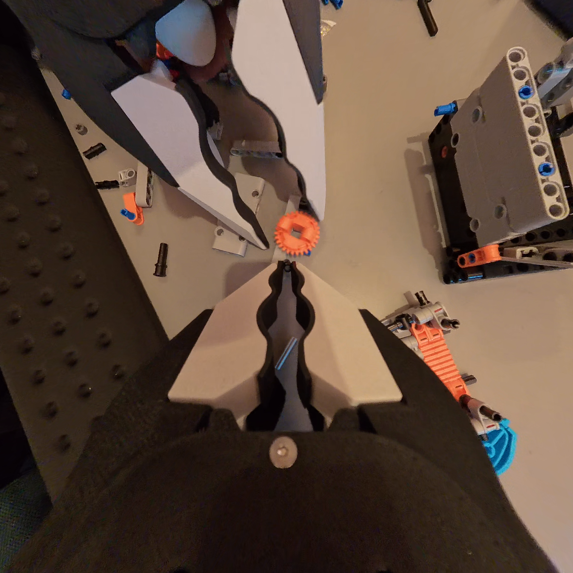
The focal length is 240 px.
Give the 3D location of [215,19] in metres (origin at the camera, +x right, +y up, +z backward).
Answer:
(-0.030, 0.114, -0.103)

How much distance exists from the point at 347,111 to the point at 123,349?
0.733ft

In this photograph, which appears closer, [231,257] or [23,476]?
[231,257]

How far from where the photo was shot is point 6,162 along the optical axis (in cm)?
16.8

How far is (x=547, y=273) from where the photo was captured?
15.3 centimetres

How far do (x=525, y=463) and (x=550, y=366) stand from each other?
59mm

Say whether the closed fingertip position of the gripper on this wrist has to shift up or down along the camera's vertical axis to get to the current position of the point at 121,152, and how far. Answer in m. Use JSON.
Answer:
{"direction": "up", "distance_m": 0.089}

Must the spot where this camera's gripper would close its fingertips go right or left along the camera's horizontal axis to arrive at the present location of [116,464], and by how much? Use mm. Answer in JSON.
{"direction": "left", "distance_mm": 36}

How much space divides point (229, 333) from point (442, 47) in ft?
0.822

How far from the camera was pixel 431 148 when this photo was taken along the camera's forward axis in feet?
0.545

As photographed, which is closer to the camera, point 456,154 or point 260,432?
point 260,432

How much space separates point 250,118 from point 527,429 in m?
0.276

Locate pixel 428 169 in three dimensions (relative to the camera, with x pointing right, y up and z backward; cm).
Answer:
(9.9, 8.1, -16.7)

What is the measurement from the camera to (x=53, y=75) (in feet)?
0.642

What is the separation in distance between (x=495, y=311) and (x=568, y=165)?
111mm

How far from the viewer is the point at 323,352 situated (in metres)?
0.076

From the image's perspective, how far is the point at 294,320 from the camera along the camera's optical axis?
0.533 feet

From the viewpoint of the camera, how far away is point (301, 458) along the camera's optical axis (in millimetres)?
49

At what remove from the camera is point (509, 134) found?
3.92 inches

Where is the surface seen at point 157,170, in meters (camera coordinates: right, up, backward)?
(-0.062, 0.055, -0.114)

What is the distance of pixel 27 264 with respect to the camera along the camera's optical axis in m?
0.159

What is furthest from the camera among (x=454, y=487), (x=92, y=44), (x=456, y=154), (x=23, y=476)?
(x=23, y=476)

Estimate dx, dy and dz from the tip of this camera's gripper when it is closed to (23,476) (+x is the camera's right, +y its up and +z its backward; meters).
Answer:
(-0.275, -0.213, -0.098)

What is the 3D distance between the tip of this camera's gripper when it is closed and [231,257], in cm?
4.4

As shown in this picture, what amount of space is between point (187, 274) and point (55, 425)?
0.118m

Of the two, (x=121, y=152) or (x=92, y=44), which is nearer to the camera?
(x=92, y=44)

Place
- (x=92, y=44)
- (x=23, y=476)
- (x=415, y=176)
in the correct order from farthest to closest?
(x=23, y=476), (x=415, y=176), (x=92, y=44)
